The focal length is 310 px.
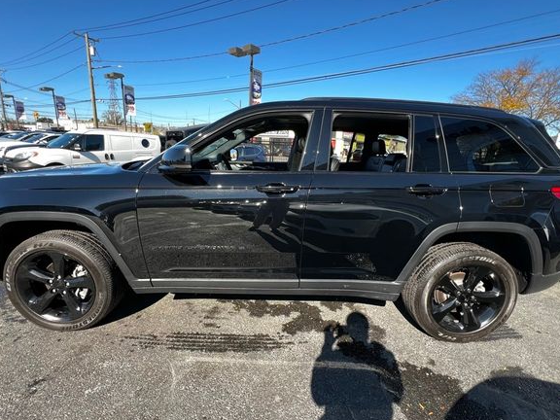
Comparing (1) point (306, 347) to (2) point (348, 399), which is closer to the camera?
(2) point (348, 399)

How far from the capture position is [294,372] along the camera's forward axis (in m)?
2.19

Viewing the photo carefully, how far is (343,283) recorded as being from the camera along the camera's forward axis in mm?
2464

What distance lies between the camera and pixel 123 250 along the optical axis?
2347mm

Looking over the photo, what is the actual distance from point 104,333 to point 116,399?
76 cm

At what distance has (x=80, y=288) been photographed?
8.26ft

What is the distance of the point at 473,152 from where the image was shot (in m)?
2.43

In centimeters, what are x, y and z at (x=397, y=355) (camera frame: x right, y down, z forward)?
(92, 114, 242)

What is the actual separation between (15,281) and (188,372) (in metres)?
1.60

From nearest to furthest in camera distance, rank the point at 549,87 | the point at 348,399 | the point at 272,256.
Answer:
1. the point at 348,399
2. the point at 272,256
3. the point at 549,87

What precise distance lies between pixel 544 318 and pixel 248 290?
113 inches

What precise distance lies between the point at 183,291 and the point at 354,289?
1.39 meters

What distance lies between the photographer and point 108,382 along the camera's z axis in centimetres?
205

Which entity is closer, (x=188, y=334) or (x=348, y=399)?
(x=348, y=399)

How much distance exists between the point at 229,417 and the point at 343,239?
1371 mm

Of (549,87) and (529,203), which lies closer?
(529,203)

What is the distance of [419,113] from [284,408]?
91.0 inches

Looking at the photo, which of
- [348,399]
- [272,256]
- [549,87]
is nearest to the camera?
[348,399]

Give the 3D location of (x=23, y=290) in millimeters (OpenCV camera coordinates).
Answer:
(-2082, 652, 2491)

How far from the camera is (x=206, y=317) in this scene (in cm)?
280

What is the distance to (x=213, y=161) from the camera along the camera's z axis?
2782 mm

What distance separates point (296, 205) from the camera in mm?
2256

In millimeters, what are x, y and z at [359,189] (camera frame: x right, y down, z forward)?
(577, -152, 2269)
